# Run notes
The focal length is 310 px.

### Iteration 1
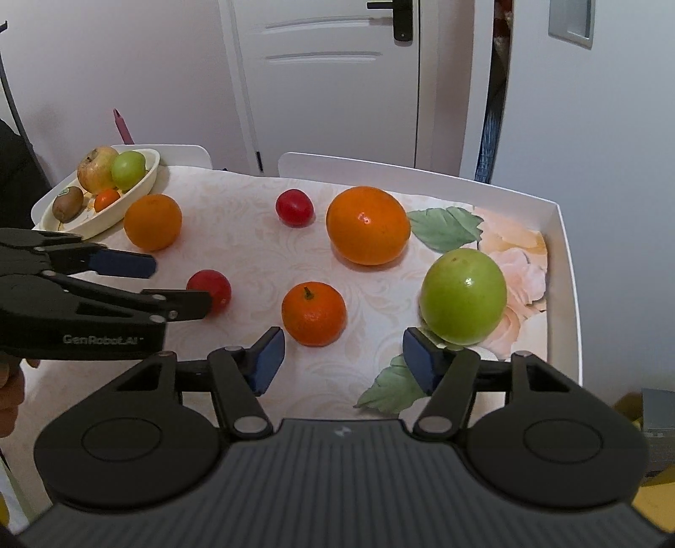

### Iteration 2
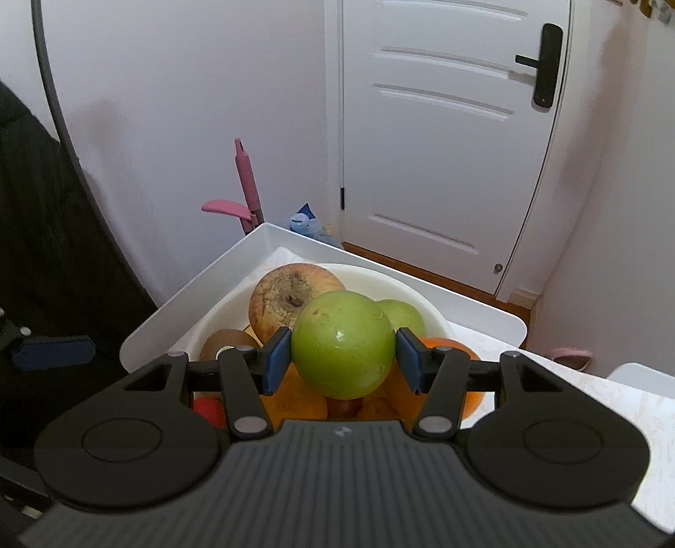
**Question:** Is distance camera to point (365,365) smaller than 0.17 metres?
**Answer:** Yes.

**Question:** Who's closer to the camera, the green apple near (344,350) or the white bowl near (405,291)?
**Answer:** The green apple.

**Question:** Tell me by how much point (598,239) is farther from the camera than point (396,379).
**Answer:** 0.497 metres.

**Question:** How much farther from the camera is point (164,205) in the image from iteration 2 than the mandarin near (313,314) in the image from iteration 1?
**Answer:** 0.493 metres.

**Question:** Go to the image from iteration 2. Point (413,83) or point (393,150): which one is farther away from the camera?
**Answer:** Point (393,150).

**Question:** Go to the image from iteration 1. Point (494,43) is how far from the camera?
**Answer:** 0.209 metres.

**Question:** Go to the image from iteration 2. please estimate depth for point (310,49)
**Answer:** 0.890 metres.

